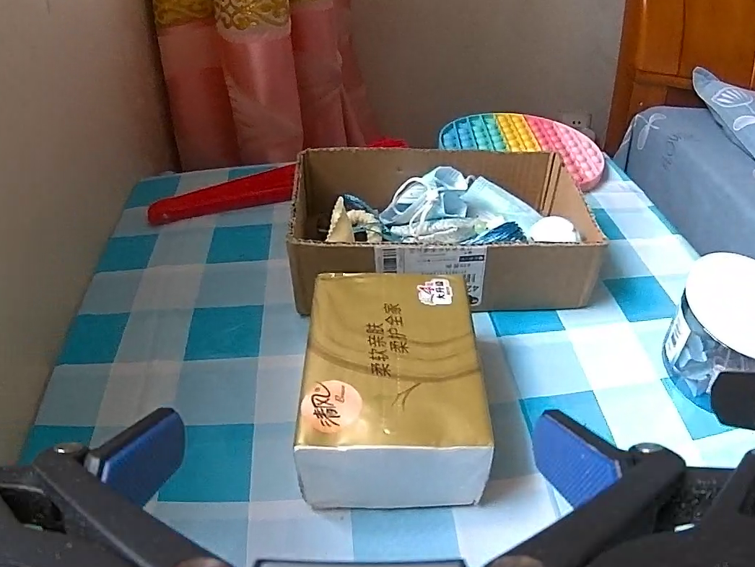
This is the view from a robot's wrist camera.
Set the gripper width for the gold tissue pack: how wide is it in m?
0.092 m
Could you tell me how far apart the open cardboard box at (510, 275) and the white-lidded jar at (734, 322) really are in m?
0.159 m
